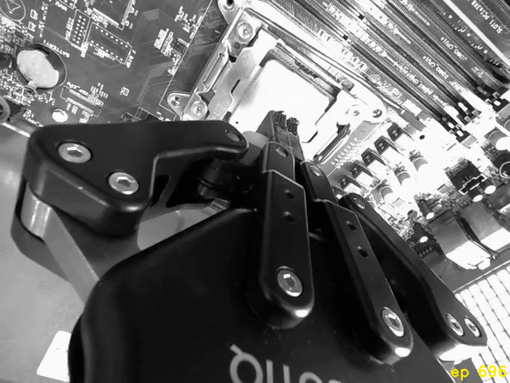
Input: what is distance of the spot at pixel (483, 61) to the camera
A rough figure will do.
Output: 0.15 metres
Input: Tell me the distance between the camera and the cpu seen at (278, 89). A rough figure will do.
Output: 0.16 metres
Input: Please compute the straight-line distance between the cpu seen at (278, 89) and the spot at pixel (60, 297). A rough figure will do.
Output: 0.14 metres
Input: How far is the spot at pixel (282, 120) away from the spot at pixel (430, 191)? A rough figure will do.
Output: 0.12 metres
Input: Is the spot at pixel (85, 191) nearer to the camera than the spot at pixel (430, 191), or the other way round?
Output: the spot at pixel (85, 191)
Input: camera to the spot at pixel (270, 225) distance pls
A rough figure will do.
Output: 0.08 metres
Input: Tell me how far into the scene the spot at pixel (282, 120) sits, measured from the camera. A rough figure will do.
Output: 0.16 metres
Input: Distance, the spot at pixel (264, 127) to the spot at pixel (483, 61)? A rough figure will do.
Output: 0.11 metres
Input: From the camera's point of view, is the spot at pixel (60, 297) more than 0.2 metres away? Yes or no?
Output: no
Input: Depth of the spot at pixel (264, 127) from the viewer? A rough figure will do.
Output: 0.16 metres
